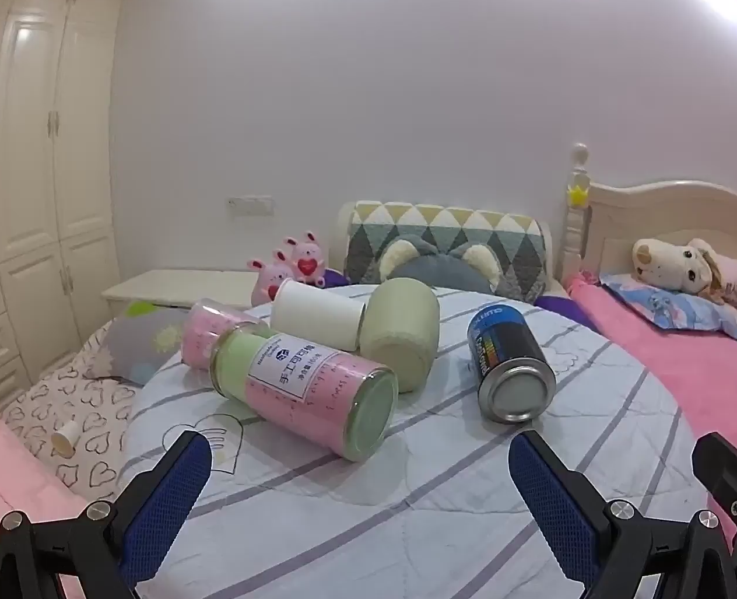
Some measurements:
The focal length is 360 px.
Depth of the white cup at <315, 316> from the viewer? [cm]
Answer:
34.9 centimetres
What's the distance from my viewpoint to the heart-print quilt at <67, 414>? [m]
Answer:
0.771 metres
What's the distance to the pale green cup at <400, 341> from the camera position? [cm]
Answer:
28.7 centimetres
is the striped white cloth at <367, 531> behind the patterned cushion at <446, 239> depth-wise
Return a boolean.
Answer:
False
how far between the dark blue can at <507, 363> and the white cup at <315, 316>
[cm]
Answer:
18.6 centimetres
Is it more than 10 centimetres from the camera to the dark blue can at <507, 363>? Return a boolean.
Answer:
True
